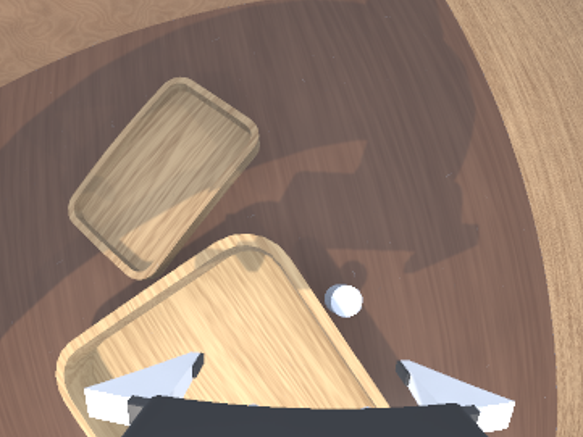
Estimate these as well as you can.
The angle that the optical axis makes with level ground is 80 deg.
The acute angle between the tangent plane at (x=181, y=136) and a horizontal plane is 0 deg.
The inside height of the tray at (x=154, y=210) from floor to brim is 1.3 centimetres.
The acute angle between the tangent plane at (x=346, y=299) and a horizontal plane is 0 deg.
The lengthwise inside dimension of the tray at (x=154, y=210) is 12.7 centimetres.
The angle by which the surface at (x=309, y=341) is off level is 0 deg.
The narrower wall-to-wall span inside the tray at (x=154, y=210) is 7.8 centimetres.
